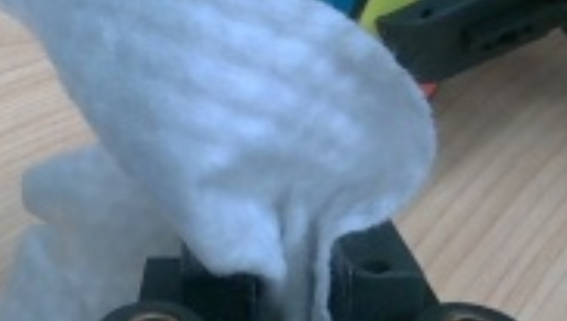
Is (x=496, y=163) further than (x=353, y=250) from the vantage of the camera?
Yes

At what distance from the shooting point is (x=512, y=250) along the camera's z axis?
20.3 centimetres

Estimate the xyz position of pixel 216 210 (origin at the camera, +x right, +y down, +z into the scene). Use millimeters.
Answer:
(-8, 6, 83)

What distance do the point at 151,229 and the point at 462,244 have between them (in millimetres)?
120

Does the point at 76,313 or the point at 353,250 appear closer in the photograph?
the point at 353,250

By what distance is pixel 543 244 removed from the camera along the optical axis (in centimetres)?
20.9

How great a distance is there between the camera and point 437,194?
0.690 ft

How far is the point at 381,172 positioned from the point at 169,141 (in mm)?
27

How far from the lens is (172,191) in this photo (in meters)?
0.083

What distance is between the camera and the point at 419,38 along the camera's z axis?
0.171 meters

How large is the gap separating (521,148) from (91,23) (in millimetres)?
189

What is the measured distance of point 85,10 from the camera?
7.8 centimetres

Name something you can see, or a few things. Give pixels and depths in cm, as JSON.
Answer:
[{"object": "wipe", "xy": [204, 119], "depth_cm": 8.1}]

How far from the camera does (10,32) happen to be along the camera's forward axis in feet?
0.673

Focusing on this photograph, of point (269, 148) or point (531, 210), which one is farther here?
point (531, 210)

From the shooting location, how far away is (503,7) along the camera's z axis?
0.559ft

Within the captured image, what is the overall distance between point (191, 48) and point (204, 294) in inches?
1.18

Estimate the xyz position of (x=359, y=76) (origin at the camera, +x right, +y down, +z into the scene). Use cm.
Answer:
(0.9, -1.0, 8.4)
